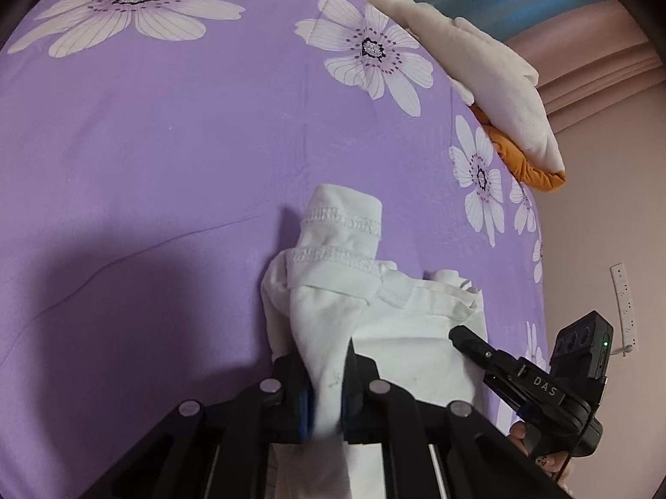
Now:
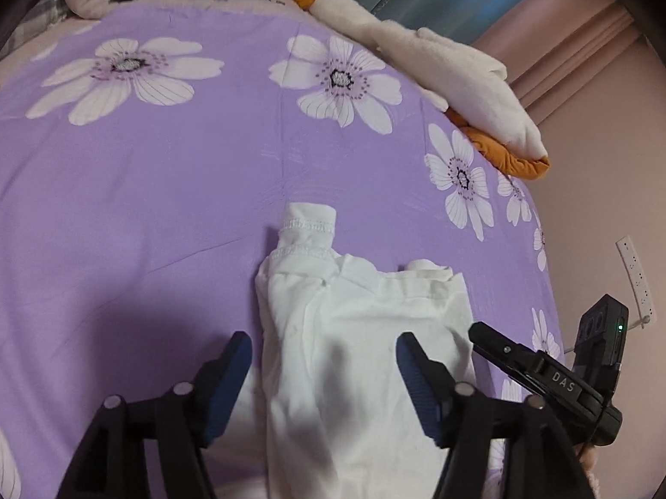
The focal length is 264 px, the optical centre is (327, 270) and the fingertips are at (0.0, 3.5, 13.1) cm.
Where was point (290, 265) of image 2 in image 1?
[323, 276]
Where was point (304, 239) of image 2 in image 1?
[343, 240]
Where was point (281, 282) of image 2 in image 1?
[310, 299]
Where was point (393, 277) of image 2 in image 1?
[423, 286]
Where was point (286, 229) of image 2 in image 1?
[316, 220]
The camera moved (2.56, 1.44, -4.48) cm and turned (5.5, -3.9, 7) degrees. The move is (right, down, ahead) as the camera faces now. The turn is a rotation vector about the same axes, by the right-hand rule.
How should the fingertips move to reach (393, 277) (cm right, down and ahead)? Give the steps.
In image 1: (423, 286)
Lens distortion: small
Without the rotation = (423, 286) rotated by (-5.5, 3.9, -7) degrees = (448, 299)
Parallax in x = 448 - 393 = 55 px
Pixels from centre = 448 - 327 = 121 px
Depth = (focal length · move right - pixels from centre · move ahead) / parallax = (264 · 2.56 - 121 · (-4.48)) / 55 = (675.84 - (-542.08)) / 55 = 1217.92 / 55 = 22.1 cm
Right of the camera = (x - centre x) · depth / focal length = (393 - 327) · 22.1 / 264 = 5.5 cm
Down from the camera = (y - centre y) · depth / focal length = (277 - 270) · 22.1 / 264 = 0.6 cm
Offset = (right, down, depth) - fingertips = (5.5, 0.6, 22.1) - (0.0, 3.5, 13.1) = (5.5, -2.9, 9.0) cm
Would the fingertips close on that exact spot? no
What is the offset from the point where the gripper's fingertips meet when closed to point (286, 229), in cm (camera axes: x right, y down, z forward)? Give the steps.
In image 1: (316, 220)
Lens distortion: small
Without the rotation = (316, 220) rotated by (-5.5, 3.9, -7) degrees = (330, 246)
Parallax in x = 330 - 286 = 44 px
Pixels from centre = 330 - 327 = 3 px
Depth = (focal length · move right - pixels from centre · move ahead) / parallax = (264 · 2.56 - 3 · (-4.48)) / 44 = (675.84 - (-13.44)) / 44 = 689.28 / 44 = 15.7 cm
Right of the camera = (x - centre x) · depth / focal length = (286 - 327) · 15.7 / 264 = -2.4 cm
Down from the camera = (y - centre y) · depth / focal length = (229 - 270) · 15.7 / 264 = -2.4 cm
Offset = (right, down, depth) - fingertips = (-2.4, -2.4, 15.7) - (0.0, 3.5, 13.1) = (-2.4, -5.9, 2.6) cm
Would the fingertips close on that exact spot? no
